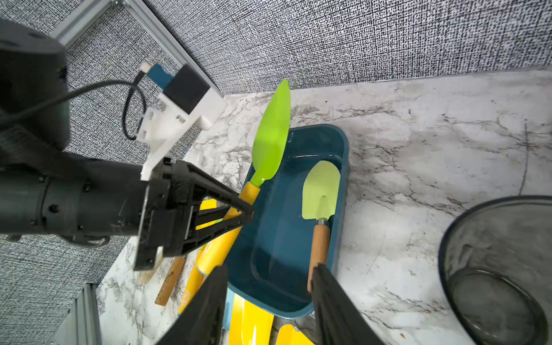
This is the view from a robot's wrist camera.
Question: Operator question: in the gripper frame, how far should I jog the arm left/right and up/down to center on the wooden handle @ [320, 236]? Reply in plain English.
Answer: It's 7.0 cm to the right and 11.0 cm down in the gripper's frame.

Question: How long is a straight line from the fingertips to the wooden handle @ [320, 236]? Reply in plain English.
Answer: 18.8 cm, roughly.

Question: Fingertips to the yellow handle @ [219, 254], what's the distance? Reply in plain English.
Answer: I'd put it at 12.6 cm.

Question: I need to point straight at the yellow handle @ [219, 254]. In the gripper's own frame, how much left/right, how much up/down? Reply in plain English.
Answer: The sideways and vertical offset from the gripper's axis to the yellow handle @ [219, 254] is 5.3 cm to the left and 8.0 cm down.

